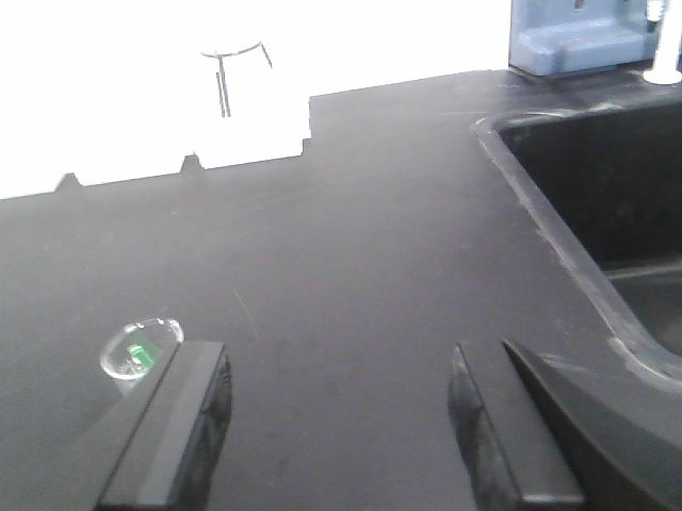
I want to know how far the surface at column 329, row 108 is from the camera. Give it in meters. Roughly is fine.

I'd say 0.78 m.

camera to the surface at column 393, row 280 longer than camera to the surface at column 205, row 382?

yep

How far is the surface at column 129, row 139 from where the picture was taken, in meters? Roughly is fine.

Close to 0.63 m.

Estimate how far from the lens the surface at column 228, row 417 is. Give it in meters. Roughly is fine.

Depth: 0.12 m.

